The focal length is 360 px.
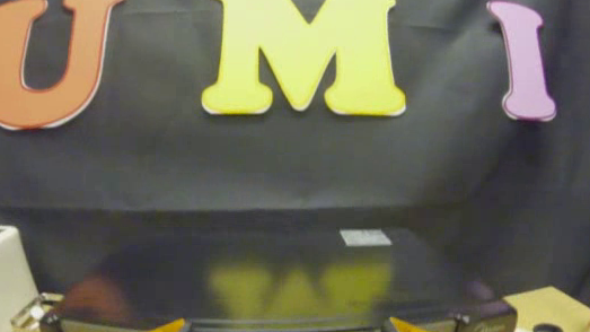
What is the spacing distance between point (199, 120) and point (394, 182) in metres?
0.331

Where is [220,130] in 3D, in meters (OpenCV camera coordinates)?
(-0.113, -0.063, 0.545)

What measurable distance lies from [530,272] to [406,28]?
2.053ft

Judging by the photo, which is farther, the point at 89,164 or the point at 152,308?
the point at 89,164

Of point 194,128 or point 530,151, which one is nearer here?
point 194,128

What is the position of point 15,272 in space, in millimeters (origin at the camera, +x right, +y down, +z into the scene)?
(-417, 173, 395)

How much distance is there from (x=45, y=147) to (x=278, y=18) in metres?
0.456

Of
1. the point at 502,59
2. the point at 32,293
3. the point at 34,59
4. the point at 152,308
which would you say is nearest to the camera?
the point at 152,308

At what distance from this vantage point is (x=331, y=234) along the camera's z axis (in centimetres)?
38.3

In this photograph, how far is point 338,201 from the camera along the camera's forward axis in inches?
22.42

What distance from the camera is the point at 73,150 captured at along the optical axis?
0.509 meters

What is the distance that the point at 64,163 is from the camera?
507 millimetres

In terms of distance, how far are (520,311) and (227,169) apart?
21.72 inches

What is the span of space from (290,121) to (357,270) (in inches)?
13.22

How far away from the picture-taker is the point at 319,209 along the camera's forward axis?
56.4cm

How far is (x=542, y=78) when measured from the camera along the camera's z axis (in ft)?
1.967

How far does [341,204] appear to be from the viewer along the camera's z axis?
56.9 centimetres

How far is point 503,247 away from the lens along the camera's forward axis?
61.8 centimetres

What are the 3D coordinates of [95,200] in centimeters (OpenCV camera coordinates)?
(-32.0, 5.9, 51.7)

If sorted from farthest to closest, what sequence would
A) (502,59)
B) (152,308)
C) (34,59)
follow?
(502,59)
(34,59)
(152,308)

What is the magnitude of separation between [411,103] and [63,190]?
0.602 meters

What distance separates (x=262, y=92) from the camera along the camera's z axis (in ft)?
1.812

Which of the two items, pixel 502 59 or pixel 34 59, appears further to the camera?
pixel 502 59
